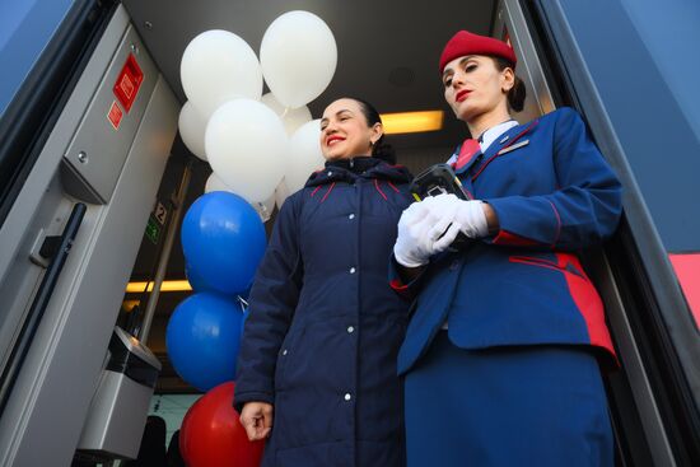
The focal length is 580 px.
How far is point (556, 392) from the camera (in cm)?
92.4
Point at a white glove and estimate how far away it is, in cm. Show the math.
Position in the image: (421, 234)
Edge pixels: (401, 265), (433, 201)
Apparent span = √((433 - 401)² + (265 - 201)²) = 72 px
True span ≈ 13.5 cm
Depth = focal length × true span / apparent span = 580 × 13.5 / 72 = 108.8 cm
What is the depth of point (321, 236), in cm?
144.5
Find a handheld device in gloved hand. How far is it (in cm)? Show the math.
Position in the image: (439, 186)
Edge pixels: (429, 167), (466, 243)
Apparent span = √((466 - 429)² + (243 - 167)²) = 85 px
True span ≈ 17.0 cm
Depth = focal length × true span / apparent span = 580 × 17.0 / 85 = 116.0 cm
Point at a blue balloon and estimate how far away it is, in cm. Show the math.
Position in the image: (223, 241)
Edge pixels: (214, 191), (233, 293)
Apparent span = √((233 - 214)² + (293 - 191)²) = 104 px
True span ≈ 30.7 cm
Depth = focal length × true span / apparent span = 580 × 30.7 / 104 = 171.2 cm
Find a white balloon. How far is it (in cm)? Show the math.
Position in the image: (247, 148)
Edge pixels: (233, 101), (261, 200)
Apparent span = √((261 - 233)² + (200 - 101)²) = 103 px
True span ≈ 32.1 cm
Depth = focal length × true span / apparent span = 580 × 32.1 / 103 = 180.8 cm
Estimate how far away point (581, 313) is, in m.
0.98
